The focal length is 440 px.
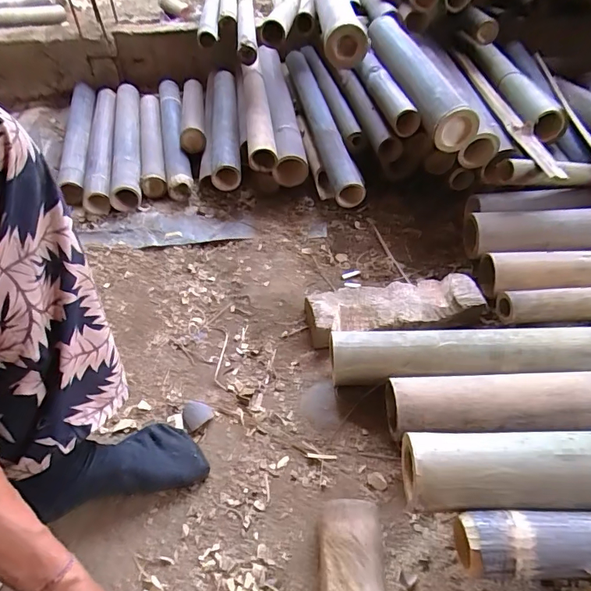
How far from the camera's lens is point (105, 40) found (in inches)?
50.33

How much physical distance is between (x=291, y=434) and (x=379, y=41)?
0.861 meters

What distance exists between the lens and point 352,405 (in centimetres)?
63.5

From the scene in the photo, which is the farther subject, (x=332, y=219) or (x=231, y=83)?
(x=231, y=83)

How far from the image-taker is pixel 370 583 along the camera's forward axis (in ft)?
1.494

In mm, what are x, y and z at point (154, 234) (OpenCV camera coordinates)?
(-300, -131, 941)

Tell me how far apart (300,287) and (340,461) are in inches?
13.44

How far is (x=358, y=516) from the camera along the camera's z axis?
19.40 inches

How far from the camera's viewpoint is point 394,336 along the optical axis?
0.637 meters

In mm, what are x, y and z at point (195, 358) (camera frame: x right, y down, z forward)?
(-166, 104, 730)

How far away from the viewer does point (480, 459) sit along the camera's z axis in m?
0.456

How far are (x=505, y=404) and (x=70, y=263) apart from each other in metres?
0.540

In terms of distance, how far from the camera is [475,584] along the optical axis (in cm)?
49.4

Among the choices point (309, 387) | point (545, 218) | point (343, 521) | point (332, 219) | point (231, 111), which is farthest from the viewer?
point (231, 111)

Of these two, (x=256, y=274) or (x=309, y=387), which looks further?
(x=256, y=274)

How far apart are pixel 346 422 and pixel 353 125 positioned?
73.9cm

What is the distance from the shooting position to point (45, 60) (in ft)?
4.355

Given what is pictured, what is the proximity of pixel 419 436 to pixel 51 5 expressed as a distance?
73.97 inches

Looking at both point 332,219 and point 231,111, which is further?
point 231,111

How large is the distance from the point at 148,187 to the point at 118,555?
0.744m

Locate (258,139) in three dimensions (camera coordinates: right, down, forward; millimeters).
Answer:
(-78, -326, 923)

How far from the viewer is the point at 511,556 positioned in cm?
40.7

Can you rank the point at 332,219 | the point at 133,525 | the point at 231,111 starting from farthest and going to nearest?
the point at 231,111, the point at 332,219, the point at 133,525
